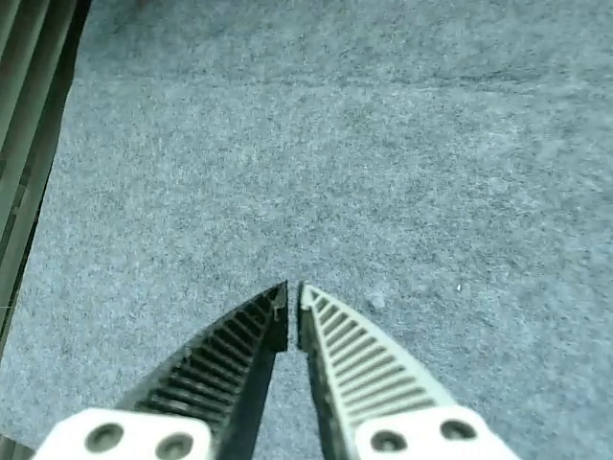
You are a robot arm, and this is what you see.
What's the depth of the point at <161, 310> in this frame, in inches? Approx. 10.9 inches.
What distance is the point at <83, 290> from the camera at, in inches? Approx. 12.4 inches.
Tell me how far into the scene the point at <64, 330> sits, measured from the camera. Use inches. Approx. 12.6 inches.
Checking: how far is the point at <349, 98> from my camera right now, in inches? Approx. 9.4 inches.
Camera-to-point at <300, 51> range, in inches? Approx. 10.2 inches.
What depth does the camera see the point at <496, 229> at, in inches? Approx. 7.6 inches.
